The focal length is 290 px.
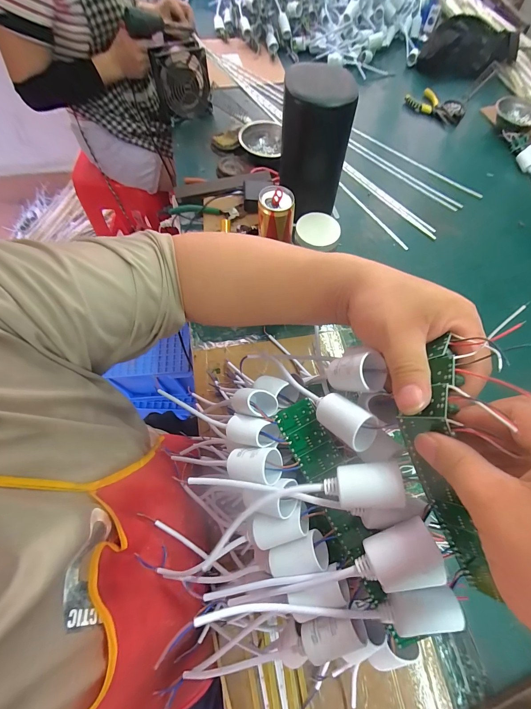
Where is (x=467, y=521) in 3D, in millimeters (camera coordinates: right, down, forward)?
(133, 110, 168)

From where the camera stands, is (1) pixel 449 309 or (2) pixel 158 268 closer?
(1) pixel 449 309

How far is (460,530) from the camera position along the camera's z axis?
6.84 inches

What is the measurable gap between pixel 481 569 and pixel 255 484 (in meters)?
0.169

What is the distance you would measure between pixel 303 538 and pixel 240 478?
68mm

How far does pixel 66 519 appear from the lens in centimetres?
20.6

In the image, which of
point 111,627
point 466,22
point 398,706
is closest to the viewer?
point 111,627

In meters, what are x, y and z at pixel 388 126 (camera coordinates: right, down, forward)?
(0.424, -0.746, 1.020)

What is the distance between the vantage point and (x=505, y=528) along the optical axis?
0.107 meters

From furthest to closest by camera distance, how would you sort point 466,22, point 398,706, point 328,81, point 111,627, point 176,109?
point 466,22
point 176,109
point 328,81
point 398,706
point 111,627

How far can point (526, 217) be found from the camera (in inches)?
25.29

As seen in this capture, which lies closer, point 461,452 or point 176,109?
point 461,452

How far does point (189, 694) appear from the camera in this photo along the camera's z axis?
33.1 centimetres

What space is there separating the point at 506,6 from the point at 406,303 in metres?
1.661

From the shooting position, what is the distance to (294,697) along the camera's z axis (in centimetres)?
29.4

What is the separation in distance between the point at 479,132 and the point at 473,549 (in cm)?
104.7

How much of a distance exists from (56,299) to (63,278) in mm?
19

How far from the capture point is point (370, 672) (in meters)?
0.302

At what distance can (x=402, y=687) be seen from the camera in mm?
293

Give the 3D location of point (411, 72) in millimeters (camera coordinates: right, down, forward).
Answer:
(466, -862, 961)

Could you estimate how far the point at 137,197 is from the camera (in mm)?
1160

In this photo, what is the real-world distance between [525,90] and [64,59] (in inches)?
49.04

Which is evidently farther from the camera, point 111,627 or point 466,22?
point 466,22
